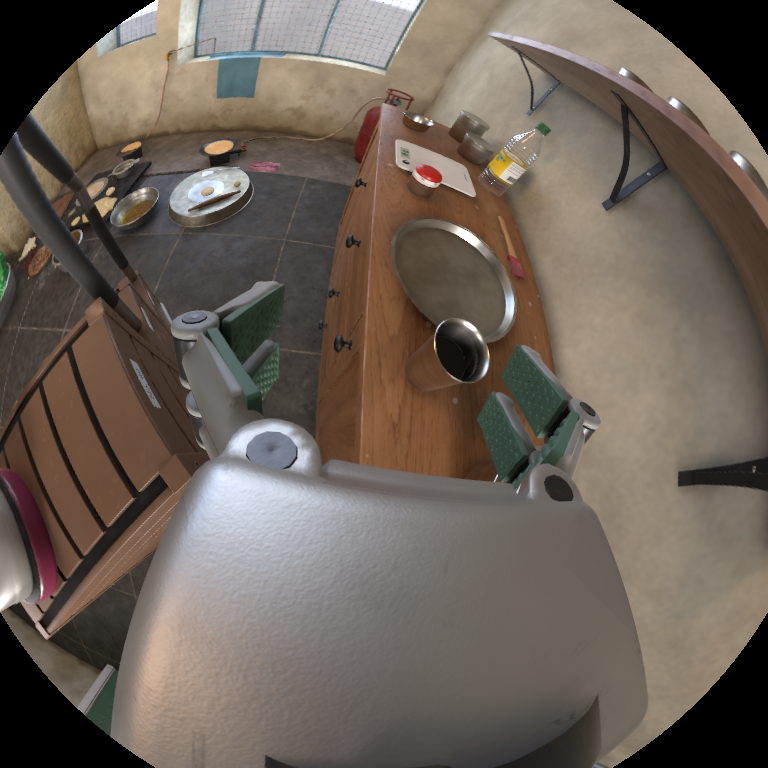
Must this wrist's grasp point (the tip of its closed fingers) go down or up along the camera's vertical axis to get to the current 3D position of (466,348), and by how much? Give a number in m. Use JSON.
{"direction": "up", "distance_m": 0.032}

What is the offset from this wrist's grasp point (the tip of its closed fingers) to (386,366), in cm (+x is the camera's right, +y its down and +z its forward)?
(-0.2, -1.1, 23.1)

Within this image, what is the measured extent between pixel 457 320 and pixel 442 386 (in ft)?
0.264

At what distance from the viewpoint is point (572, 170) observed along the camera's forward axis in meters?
0.393

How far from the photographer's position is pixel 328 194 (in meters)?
1.386

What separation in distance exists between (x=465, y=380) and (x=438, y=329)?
0.226 feet

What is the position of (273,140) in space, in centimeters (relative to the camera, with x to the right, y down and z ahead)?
(-86.5, -190.6, 136.4)

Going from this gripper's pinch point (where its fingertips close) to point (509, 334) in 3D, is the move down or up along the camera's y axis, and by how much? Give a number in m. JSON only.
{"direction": "up", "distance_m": 0.081}

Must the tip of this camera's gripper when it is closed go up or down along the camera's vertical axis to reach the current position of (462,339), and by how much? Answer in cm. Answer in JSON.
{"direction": "up", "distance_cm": 4.3}

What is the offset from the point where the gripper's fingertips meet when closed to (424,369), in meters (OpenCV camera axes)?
(0.042, -0.005, 0.180)

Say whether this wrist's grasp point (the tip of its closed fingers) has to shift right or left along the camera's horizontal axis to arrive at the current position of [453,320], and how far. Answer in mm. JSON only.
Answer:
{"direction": "right", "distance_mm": 74}

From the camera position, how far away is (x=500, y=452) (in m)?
0.117

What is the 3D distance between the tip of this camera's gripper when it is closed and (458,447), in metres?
0.283

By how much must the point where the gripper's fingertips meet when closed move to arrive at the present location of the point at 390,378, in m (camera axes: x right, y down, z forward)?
(0.004, 0.005, 0.229)

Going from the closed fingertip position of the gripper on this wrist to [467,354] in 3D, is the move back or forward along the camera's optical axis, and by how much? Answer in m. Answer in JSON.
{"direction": "forward", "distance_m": 0.198}

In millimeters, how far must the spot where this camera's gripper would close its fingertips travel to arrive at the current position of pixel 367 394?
216

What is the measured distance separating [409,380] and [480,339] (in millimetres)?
108

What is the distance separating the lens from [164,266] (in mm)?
954

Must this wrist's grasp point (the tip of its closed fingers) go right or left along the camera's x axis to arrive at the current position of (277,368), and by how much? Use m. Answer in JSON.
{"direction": "left", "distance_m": 0.059}

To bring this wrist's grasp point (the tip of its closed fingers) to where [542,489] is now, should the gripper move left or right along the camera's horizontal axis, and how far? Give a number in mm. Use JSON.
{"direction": "right", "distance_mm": 27}
